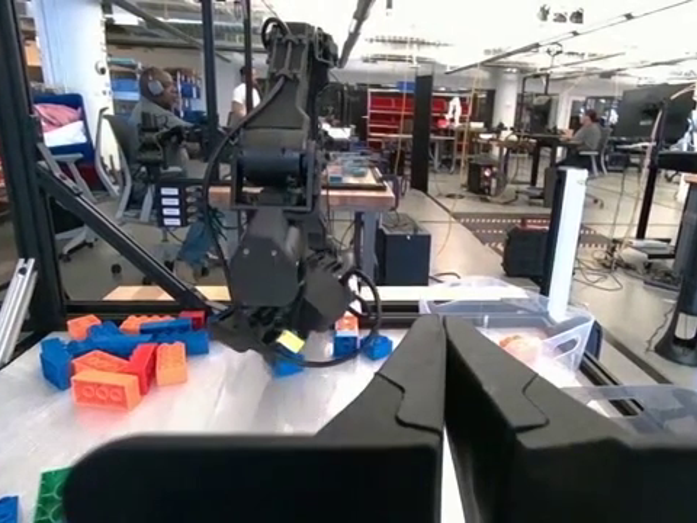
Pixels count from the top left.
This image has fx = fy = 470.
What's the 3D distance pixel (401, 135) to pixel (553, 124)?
149.8 cm
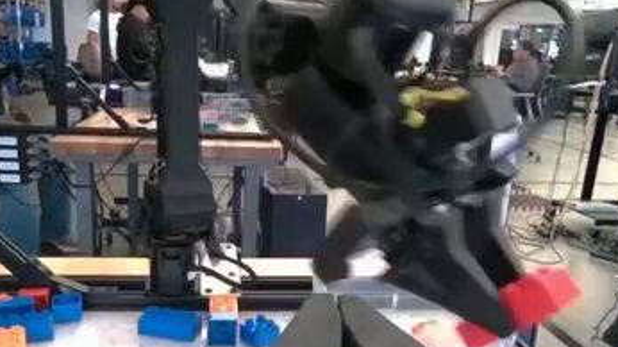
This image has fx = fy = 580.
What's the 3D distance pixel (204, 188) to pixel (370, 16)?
36.4 cm
